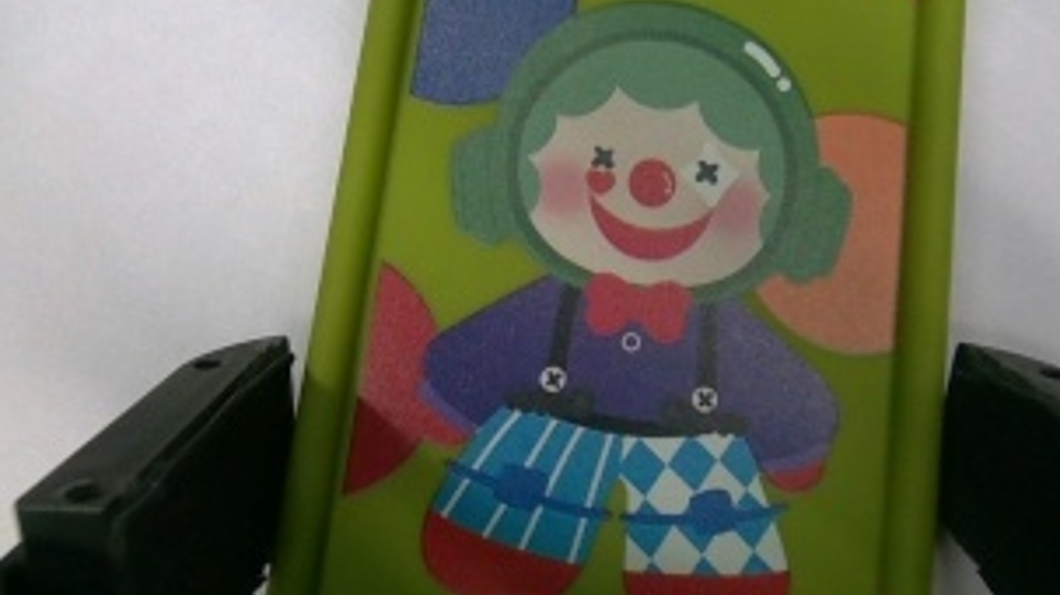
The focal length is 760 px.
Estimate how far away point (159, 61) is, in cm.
10.8
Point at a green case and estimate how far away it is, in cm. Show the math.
Position in the image: (606, 533)
Opposite edges: (320, 299), (942, 334)
Size in the image = sqrt((942 - 320)**2 + (334 - 299)**2) = 623 px
Real size ~ 6.7 cm
Distance from the camera = focal length * real size / size in the image = 760 * 6.7 / 623 = 8.2 cm
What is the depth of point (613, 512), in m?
0.079
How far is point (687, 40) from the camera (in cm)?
8.6
